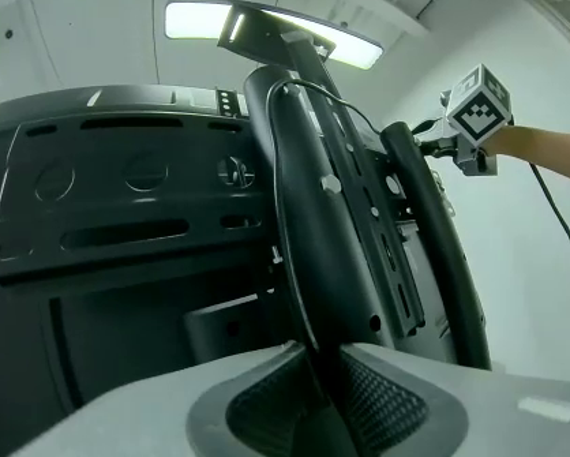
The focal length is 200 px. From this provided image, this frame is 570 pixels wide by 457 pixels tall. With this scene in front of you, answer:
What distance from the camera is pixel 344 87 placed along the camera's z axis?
1656mm

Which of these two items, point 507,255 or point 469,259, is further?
point 469,259

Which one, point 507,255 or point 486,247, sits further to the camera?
point 486,247

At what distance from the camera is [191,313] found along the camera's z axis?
6.42 inches

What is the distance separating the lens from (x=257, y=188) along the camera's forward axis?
0.540 ft

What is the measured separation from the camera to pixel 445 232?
0.222 meters

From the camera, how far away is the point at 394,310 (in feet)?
0.589

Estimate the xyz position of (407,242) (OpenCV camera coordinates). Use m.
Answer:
(0.180, 0.018, 0.270)

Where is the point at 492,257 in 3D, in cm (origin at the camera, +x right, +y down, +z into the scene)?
(124.1, 15.0, 86.0)

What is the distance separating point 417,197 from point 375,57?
1327 millimetres

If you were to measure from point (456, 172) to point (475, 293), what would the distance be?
1.289m

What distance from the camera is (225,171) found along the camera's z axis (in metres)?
0.160

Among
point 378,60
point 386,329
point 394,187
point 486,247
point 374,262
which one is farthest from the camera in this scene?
point 378,60

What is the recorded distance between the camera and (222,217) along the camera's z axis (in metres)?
0.145

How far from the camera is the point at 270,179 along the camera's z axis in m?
0.148

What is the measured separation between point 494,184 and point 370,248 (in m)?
1.301

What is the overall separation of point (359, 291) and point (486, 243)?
140.9 centimetres

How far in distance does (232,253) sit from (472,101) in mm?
303

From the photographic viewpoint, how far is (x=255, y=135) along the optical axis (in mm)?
157

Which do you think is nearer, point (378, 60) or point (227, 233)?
point (227, 233)

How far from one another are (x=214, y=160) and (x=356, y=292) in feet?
0.465

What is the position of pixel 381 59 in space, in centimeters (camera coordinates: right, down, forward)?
(77.6, -151.6, 142.1)

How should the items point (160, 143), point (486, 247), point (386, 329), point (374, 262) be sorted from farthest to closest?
point (486, 247) → point (374, 262) → point (160, 143) → point (386, 329)
